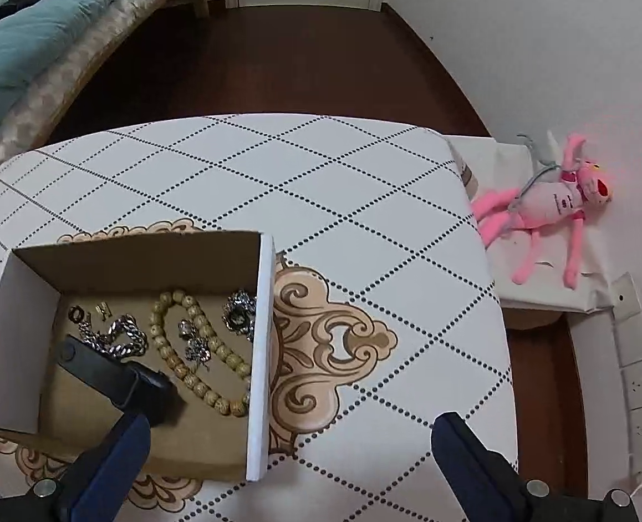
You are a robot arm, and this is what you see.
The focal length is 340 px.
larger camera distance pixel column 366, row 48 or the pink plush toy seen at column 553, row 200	pixel column 366, row 48
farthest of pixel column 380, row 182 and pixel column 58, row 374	pixel column 380, row 182
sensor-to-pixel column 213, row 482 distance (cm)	16.3
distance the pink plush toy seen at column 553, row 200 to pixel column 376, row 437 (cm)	62.3
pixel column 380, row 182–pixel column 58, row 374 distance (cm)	29.9
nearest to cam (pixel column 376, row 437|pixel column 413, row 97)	pixel column 376, row 437
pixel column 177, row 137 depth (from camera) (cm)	30.5
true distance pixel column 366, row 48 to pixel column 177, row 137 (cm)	141.7
